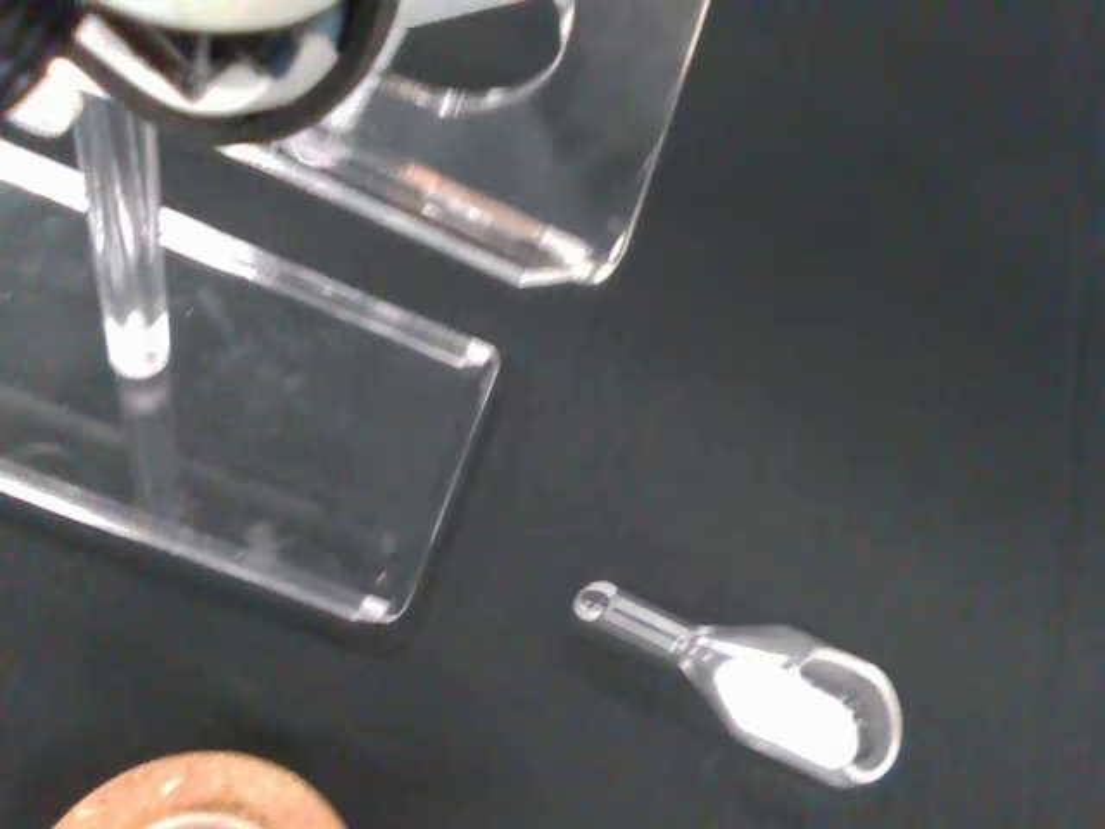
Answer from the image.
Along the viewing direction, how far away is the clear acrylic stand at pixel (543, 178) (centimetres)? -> 16.0
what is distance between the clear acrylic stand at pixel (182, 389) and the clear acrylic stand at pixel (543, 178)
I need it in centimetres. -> 19.1
